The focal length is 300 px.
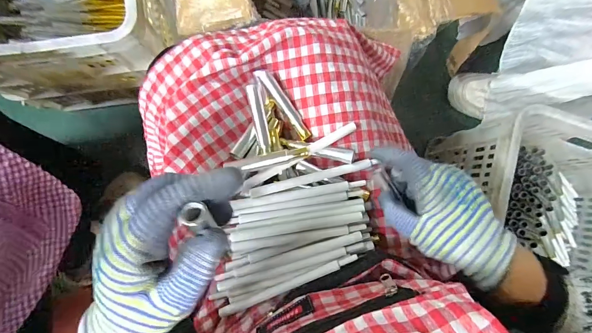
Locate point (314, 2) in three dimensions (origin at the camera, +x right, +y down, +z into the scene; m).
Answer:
(0.041, -0.374, 0.686)

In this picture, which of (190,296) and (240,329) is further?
(240,329)

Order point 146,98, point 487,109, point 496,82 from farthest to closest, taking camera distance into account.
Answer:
point 487,109, point 496,82, point 146,98

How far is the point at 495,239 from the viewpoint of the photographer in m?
0.273

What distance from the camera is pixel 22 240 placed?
1.163 ft

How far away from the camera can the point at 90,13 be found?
0.602m

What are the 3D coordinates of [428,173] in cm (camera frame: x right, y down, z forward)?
(12.5, 0.7, 28.5)

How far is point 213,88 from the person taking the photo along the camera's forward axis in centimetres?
32.7

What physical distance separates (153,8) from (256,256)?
49.4 cm

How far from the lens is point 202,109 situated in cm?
32.4

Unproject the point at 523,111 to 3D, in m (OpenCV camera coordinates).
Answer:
(0.359, -0.087, 0.472)

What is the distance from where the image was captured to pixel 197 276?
6.86 inches

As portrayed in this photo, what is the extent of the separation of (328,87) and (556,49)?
1.412 ft

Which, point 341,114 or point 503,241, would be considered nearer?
point 503,241

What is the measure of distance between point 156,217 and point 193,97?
0.186 metres

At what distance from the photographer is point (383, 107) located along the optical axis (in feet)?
1.239

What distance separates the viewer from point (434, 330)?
195 mm

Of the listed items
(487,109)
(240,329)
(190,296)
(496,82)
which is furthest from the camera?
(487,109)

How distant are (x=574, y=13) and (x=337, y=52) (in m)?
0.359

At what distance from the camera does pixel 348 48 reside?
1.179 ft

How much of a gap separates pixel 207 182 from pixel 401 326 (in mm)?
155

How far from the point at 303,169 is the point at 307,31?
153 millimetres
